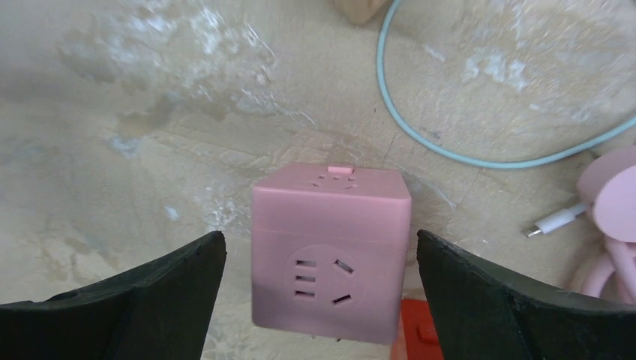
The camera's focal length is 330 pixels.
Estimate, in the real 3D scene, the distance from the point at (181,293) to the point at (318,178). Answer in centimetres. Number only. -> 6.6
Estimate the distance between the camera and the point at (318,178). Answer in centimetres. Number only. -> 13.6
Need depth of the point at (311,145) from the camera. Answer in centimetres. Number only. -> 17.2
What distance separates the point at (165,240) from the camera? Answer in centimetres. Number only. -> 19.8
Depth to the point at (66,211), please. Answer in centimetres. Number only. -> 20.5
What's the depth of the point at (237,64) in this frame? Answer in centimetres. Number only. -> 16.9
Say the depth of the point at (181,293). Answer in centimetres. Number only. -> 10.1
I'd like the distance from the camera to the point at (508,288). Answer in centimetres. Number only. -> 8.0
